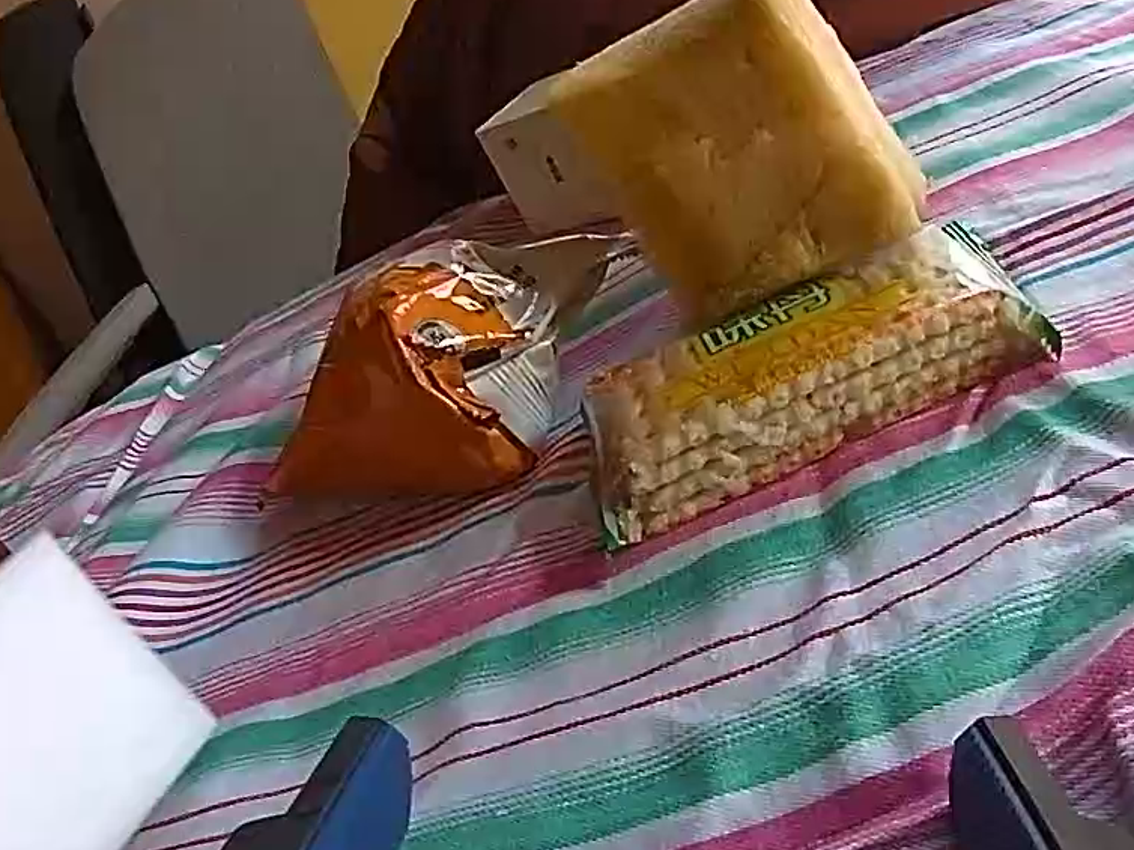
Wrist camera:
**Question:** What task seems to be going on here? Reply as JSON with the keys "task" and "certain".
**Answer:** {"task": "reaching towards items on a cloth-covered surface, perhaps to pick one up", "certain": false}

**Question:** Along the viewing direction, how far away is the cracker packet at x=811, y=373 (cm)? Leave out the unit.
**Answer:** 18.3

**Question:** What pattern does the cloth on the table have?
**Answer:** Multicoloured stripes

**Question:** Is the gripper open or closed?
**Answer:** Open

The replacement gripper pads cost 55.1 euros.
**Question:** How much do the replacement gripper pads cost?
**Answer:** 55.1 euros

